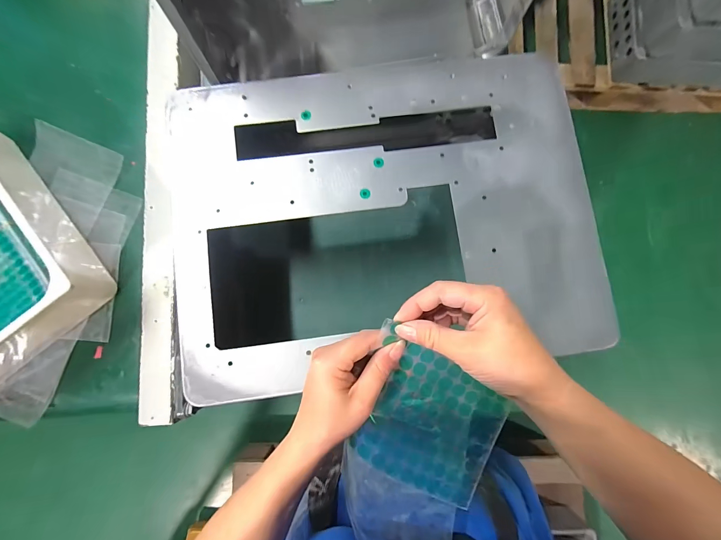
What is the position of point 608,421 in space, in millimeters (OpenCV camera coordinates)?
(161, 98, 209)

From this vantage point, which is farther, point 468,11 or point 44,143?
point 468,11

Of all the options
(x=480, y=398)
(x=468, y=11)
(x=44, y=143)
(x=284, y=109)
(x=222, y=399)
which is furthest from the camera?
(x=468, y=11)

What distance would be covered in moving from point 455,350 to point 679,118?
1.753 metres

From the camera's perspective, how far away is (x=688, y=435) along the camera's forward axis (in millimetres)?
1147

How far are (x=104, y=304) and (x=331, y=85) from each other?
431mm

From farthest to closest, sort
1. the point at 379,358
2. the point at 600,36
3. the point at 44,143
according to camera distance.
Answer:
1. the point at 600,36
2. the point at 44,143
3. the point at 379,358

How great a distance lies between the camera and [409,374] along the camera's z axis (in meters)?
0.264

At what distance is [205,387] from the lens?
327 millimetres

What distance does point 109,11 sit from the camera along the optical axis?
1.851 feet

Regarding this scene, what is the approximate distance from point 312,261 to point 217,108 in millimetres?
222

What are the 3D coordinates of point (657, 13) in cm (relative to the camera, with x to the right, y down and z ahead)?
(94.3, -81.7, 102.7)

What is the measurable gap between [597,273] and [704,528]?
0.221m

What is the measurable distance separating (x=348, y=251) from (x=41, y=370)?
45.9cm

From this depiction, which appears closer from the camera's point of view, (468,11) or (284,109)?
(284,109)

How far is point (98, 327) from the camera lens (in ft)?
1.505

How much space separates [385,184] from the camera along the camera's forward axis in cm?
35.8

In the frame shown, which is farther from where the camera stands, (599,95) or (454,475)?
(599,95)

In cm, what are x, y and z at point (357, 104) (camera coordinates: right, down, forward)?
(-0.3, -18.8, 36.8)

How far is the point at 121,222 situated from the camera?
0.475 meters

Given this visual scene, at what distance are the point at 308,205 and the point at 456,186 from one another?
0.166m

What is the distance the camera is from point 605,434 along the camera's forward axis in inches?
7.92

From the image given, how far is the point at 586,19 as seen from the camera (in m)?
1.187
